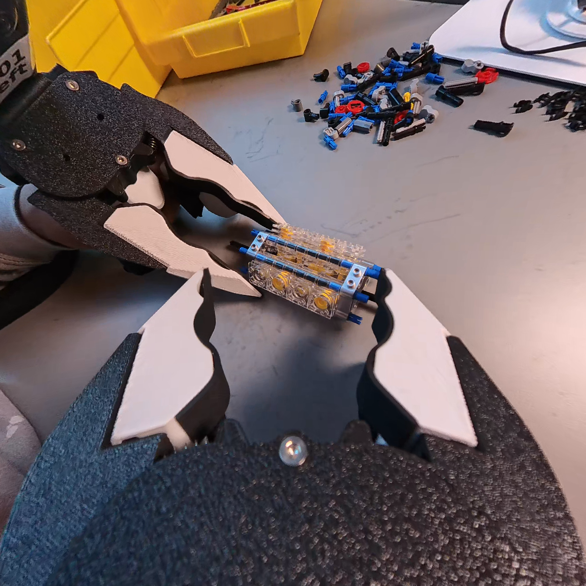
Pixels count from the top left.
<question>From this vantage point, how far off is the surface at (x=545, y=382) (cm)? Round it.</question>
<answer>12</answer>
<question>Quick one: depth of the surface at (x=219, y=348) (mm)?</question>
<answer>178</answer>
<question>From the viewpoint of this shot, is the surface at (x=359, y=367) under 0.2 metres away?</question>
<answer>yep</answer>
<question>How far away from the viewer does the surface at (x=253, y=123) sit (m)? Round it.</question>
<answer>0.27</answer>
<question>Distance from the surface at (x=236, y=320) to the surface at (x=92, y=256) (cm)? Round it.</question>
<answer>19</answer>
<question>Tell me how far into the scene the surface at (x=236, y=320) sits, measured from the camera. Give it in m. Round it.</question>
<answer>0.18</answer>
